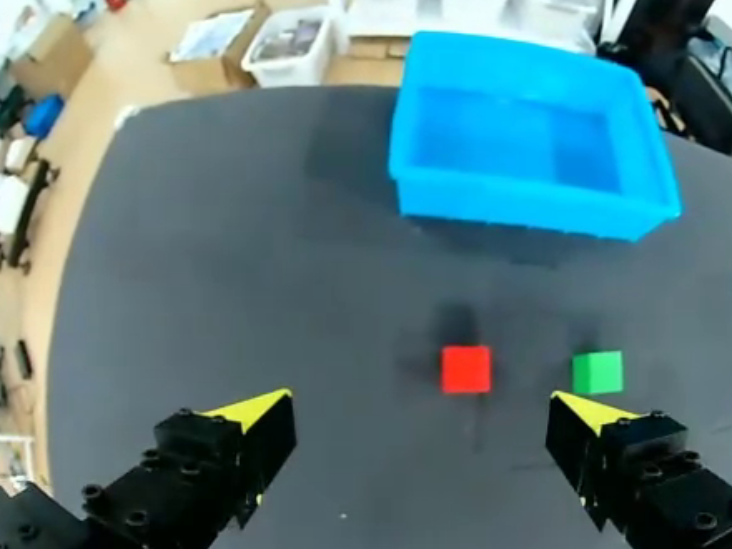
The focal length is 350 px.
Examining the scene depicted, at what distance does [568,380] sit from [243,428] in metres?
0.24

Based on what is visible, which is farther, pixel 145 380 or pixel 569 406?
pixel 145 380

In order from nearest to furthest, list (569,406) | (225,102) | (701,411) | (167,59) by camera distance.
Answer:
1. (569,406)
2. (701,411)
3. (225,102)
4. (167,59)

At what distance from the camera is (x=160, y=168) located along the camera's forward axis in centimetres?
33.4

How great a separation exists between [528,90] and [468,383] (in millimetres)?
287

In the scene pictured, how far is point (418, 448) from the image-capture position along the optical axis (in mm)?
232

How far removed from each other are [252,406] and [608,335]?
268 mm

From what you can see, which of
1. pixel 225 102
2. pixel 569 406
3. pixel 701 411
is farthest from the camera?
pixel 225 102

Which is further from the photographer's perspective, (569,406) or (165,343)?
(165,343)

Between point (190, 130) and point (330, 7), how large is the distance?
1191mm

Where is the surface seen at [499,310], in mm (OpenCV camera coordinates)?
(101, 28, 253)

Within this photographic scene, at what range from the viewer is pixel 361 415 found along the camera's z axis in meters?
0.24

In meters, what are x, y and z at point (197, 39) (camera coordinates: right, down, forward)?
(-0.781, -0.992, 1.143)

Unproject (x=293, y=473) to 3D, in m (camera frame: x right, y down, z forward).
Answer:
(-0.061, 0.151, 0.236)

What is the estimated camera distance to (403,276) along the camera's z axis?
27.0 cm

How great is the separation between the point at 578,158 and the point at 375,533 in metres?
0.38

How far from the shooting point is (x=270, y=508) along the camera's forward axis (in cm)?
22.9

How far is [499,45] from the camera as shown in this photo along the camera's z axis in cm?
25.2

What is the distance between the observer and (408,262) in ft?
0.90

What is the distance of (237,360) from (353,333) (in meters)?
0.10

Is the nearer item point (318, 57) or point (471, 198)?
point (471, 198)

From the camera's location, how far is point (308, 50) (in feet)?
3.87

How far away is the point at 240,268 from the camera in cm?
28.7
